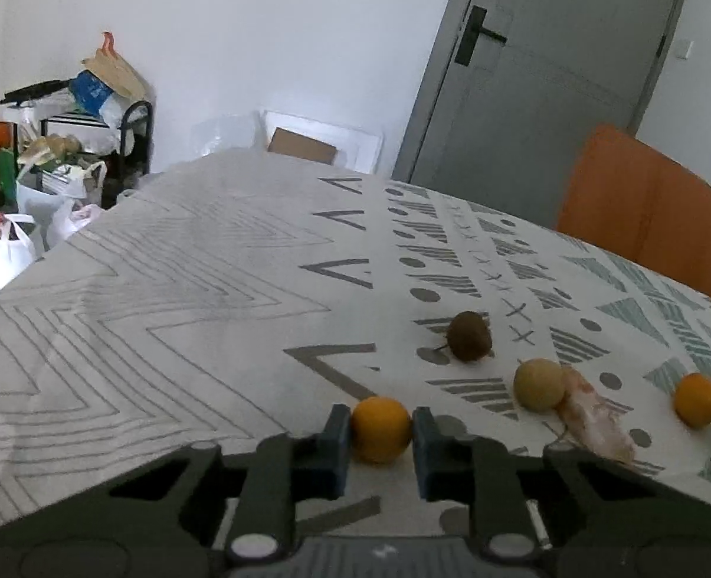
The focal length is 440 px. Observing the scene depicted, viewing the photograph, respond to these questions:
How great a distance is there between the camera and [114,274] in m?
0.214

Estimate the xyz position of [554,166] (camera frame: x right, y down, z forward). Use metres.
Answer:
(0.793, -0.507, 1.598)

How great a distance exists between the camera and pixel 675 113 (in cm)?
123.0

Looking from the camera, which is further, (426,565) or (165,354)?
(165,354)

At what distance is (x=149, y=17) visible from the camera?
1369 mm

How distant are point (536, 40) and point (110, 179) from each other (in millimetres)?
1685

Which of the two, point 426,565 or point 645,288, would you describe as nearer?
point 426,565

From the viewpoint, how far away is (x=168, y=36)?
4.647ft

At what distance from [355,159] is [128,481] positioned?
1.650 meters

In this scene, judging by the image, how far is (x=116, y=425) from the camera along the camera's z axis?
0.142 metres

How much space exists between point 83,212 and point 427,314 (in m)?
1.374

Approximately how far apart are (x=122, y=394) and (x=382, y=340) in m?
0.129

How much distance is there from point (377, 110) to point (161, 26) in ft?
3.108

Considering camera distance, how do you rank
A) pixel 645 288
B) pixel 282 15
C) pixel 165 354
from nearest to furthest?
pixel 165 354
pixel 645 288
pixel 282 15

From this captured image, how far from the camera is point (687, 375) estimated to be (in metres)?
0.234

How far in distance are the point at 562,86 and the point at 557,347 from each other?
1.580 metres

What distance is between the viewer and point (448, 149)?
160.9 centimetres

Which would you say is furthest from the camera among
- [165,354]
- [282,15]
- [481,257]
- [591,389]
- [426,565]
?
[282,15]

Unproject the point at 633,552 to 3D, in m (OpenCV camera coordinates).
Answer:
(0.041, 0.039, 0.047)

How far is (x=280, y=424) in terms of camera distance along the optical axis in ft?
0.540

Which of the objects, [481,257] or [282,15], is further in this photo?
[282,15]

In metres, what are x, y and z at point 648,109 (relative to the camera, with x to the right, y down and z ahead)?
(1.180, -0.763, 1.400)

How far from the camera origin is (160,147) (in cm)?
165.2
